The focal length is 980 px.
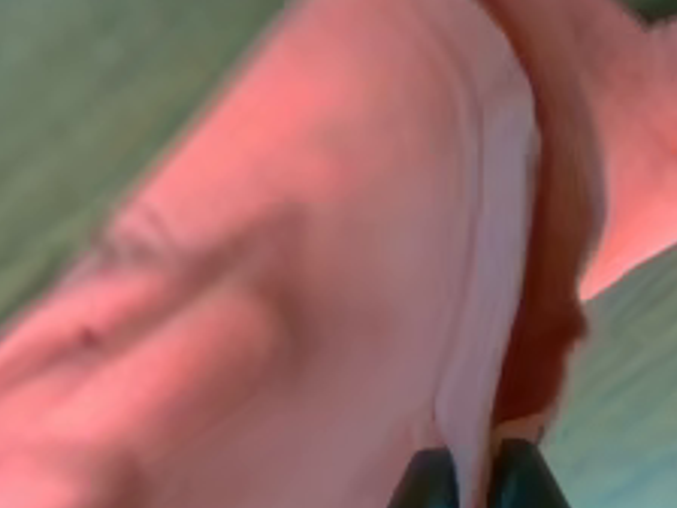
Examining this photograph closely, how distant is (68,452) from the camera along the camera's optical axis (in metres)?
0.328

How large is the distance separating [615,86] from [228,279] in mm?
133

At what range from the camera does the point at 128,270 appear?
1.085 ft

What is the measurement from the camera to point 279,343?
303 millimetres

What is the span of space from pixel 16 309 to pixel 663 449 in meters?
0.225

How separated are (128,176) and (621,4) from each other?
0.582 ft

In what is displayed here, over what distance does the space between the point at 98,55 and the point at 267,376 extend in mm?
137

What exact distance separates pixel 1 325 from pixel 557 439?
7.84 inches

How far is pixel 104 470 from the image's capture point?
0.323 m

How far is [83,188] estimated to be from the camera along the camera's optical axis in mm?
358

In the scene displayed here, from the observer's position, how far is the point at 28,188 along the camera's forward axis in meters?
0.366

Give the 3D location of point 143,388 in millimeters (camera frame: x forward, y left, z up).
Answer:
(319, 59, -41)

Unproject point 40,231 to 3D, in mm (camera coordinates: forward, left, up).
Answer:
(363, 103, 9)

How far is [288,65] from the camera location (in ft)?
1.048

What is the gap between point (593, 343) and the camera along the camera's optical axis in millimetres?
289

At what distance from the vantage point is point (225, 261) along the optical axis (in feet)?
1.037

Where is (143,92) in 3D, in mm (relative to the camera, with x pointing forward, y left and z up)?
(351, 67, 57)

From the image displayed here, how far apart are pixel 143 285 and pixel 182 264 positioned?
0.015 metres
